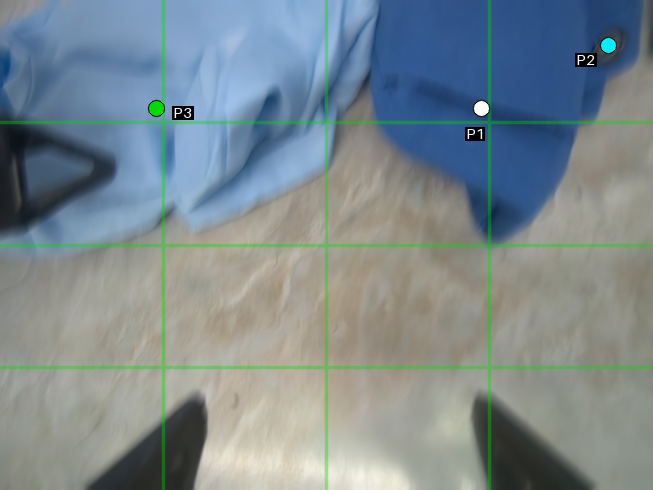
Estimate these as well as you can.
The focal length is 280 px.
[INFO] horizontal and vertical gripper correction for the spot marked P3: left by 17.2 cm, then up by 7.9 cm
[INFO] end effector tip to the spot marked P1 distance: 17.6 cm
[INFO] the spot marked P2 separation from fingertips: 30.0 cm
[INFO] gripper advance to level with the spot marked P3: 23.0 cm
